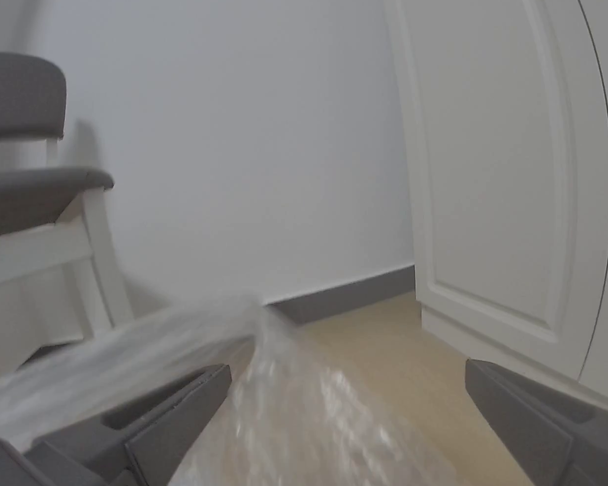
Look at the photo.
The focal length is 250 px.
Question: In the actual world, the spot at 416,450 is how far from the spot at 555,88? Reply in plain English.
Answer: The vector from the spot at 416,450 to the spot at 555,88 has a length of 53 centimetres.

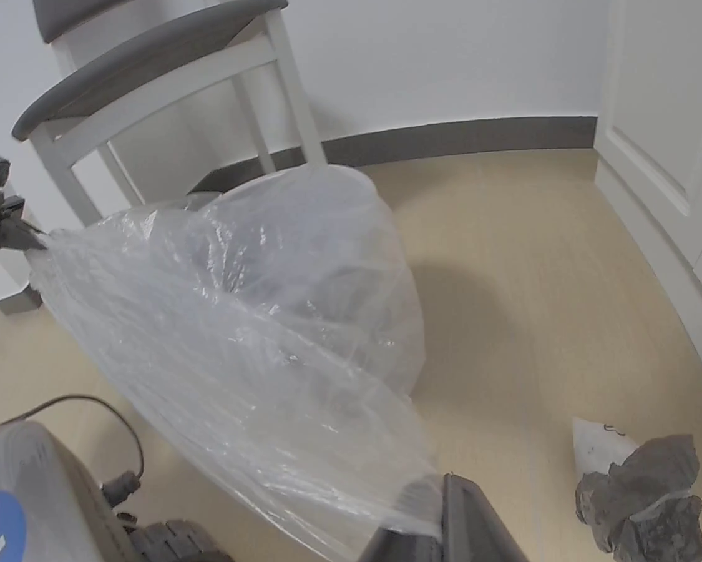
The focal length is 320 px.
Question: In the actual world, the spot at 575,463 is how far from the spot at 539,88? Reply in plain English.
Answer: The vector from the spot at 575,463 to the spot at 539,88 has a length of 83 centimetres.

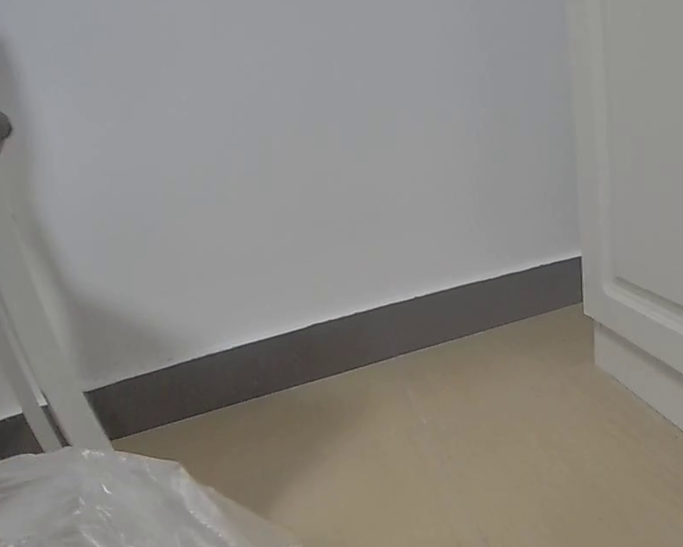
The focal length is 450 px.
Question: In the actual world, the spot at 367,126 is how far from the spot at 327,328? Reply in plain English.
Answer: The vector from the spot at 367,126 to the spot at 327,328 has a length of 31 centimetres.

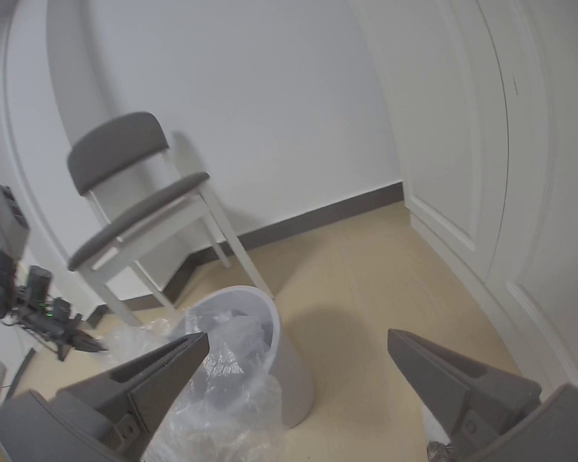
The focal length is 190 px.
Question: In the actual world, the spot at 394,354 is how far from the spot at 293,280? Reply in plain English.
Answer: The vector from the spot at 394,354 to the spot at 293,280 has a length of 59 centimetres.

